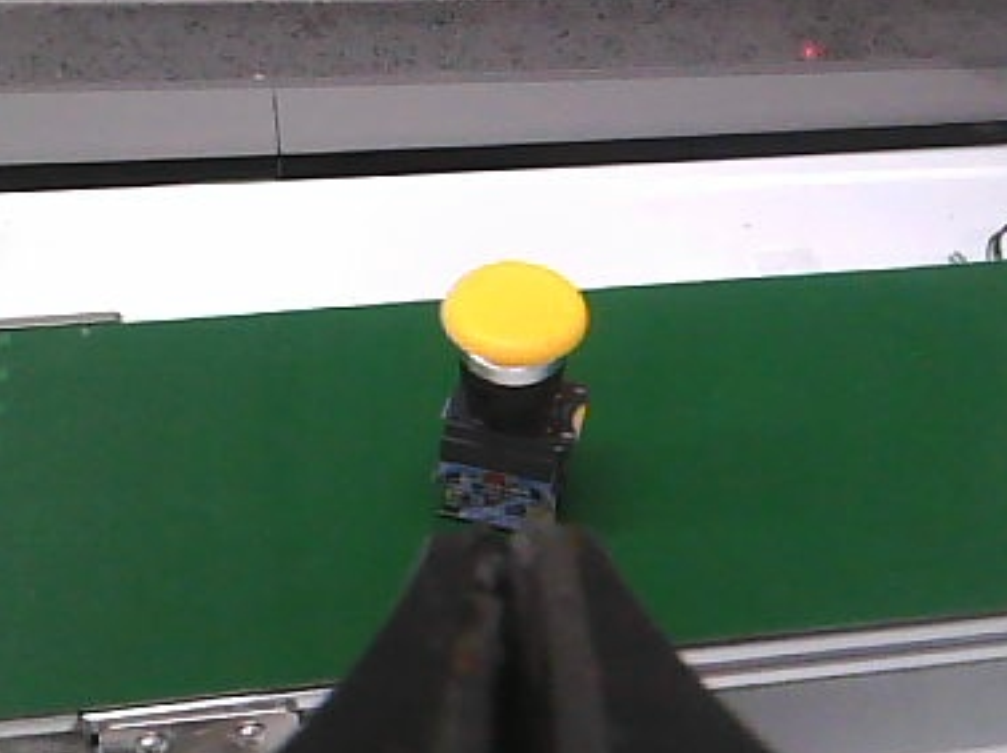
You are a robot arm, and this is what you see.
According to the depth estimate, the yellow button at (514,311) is 13 inches from the camera.
